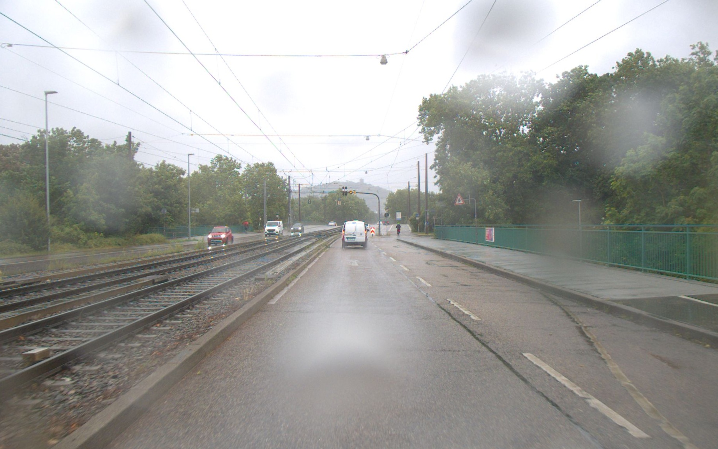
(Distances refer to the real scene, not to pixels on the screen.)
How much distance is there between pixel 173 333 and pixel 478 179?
4719 cm

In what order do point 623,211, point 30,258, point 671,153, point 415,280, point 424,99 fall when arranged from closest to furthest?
point 415,280 → point 671,153 → point 623,211 → point 30,258 → point 424,99

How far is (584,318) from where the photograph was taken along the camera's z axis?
1075 centimetres

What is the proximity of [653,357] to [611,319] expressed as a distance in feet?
10.2

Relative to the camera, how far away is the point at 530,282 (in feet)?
57.4

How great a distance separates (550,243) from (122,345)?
2182 centimetres

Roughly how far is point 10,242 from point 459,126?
146 feet

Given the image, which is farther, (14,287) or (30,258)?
(30,258)

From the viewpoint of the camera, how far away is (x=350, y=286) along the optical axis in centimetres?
1600

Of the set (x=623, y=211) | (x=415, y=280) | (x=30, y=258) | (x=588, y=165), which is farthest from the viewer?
(x=588, y=165)

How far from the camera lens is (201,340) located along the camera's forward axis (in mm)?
7559

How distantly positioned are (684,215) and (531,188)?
143 feet

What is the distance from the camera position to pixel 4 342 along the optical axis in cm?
837

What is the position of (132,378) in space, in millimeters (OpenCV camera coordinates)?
(-2243, 1451, 6252)

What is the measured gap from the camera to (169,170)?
76.3 m

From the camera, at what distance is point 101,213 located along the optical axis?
148 ft

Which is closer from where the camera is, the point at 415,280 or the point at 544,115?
the point at 415,280

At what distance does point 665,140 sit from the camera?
19.9m

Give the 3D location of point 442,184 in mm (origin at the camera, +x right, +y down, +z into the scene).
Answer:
(7869, -3575, 58939)

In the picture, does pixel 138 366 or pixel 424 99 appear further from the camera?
pixel 424 99

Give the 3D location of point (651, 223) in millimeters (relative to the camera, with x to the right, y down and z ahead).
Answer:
(8191, -16, 17507)

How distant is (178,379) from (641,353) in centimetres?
553

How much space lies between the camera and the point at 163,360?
22.0ft
